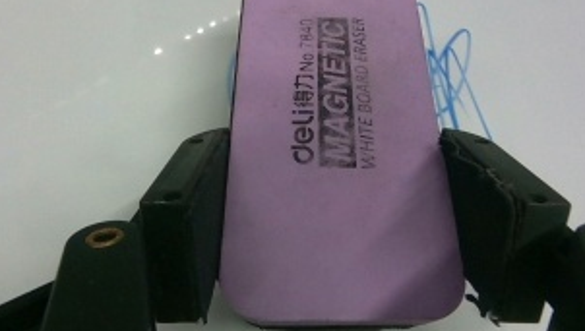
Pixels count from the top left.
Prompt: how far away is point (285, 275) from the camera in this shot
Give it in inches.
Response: 3.1 inches

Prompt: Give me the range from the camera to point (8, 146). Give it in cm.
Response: 13.4 centimetres

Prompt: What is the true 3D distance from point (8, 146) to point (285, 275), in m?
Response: 0.109 metres

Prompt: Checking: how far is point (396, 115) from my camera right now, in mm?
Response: 92 millimetres

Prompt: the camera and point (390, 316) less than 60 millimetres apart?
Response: no

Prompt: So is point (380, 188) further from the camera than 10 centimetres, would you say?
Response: no

